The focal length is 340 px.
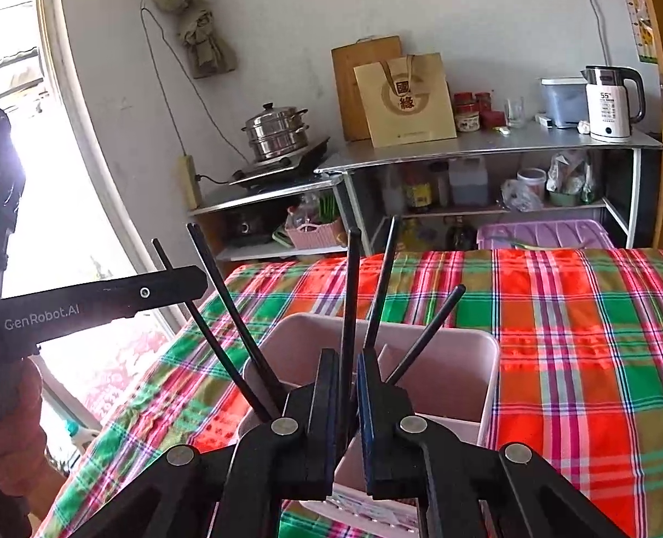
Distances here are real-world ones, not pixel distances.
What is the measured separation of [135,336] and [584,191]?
8.368 ft

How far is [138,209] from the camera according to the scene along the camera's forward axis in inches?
46.07

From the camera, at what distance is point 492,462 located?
6.3 cm

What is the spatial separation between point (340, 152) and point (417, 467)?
129.9 cm

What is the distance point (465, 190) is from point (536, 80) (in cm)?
58.6

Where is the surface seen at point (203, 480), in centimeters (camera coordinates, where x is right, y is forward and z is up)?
(-3.1, 6.4, -5.0)

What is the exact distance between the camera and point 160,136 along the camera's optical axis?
1.217 m

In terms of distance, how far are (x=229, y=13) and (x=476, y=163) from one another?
1.378 metres

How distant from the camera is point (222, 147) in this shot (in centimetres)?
154.0

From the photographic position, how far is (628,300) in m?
0.287

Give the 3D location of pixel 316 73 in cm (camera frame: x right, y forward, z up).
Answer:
(-7.7, 134.8, 88.9)

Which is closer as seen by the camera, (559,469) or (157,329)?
(559,469)

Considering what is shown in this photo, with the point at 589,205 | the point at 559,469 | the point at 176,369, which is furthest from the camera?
the point at 589,205

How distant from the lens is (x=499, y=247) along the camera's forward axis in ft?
3.687

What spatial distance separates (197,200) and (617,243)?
5.652 feet

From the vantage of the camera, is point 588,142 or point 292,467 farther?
point 588,142

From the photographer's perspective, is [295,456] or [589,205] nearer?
[295,456]

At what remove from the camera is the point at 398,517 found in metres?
0.148

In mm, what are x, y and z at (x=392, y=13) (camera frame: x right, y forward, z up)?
(239, 1089, 1064)

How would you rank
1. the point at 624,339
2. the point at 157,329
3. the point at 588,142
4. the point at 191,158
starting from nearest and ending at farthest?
the point at 624,339
the point at 588,142
the point at 191,158
the point at 157,329

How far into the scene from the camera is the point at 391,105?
1076mm

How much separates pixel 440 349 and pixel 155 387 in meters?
0.405

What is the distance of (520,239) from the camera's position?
1116 millimetres
